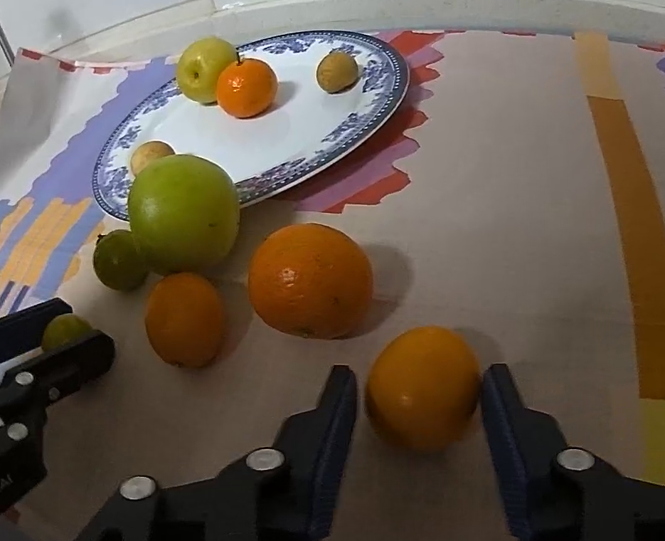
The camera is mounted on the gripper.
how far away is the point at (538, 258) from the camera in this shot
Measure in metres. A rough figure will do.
0.16 m
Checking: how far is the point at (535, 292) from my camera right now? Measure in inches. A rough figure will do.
6 in
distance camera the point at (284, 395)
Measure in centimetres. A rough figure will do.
15 cm
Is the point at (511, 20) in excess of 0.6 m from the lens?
nope
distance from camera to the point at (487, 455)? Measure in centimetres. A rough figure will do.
12 cm
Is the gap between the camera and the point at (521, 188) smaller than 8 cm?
nope
